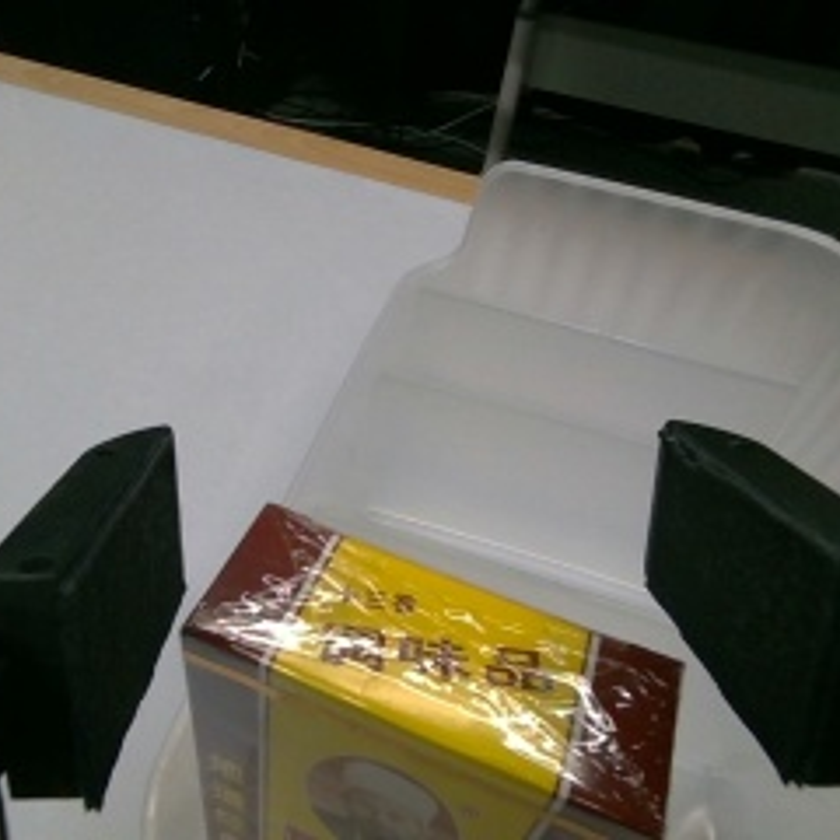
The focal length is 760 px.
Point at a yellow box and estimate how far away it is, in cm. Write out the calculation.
Position in the image: (421, 712)
Edge pixels: (190, 672), (680, 672)
Size in pixels = 680 - 190 = 490 px
Actual size: about 6.2 cm
Depth = focal length * actual size / size in pixels = 760 * 6.2 / 490 = 9.6 cm
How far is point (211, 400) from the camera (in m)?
0.302
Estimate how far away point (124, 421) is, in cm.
29.0
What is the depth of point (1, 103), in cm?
45.4
